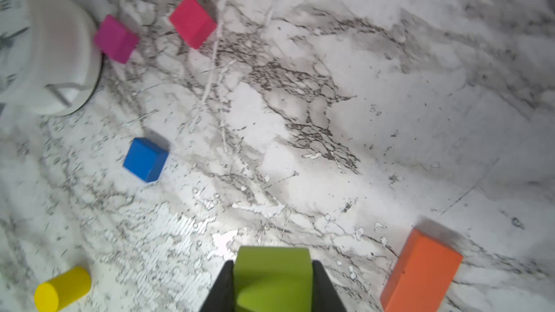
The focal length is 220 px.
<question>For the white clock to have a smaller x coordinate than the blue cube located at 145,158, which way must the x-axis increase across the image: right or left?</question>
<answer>right</answer>
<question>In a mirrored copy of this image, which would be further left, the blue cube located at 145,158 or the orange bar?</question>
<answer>the orange bar</answer>
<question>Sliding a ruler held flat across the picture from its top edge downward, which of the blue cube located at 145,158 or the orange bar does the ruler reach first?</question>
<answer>the blue cube</answer>
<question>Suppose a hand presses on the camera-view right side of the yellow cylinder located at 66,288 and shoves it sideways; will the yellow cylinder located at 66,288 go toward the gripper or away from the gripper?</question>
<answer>away from the gripper</answer>
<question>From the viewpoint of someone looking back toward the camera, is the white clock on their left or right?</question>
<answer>right</answer>
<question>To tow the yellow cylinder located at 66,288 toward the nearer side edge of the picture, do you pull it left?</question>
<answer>yes</answer>
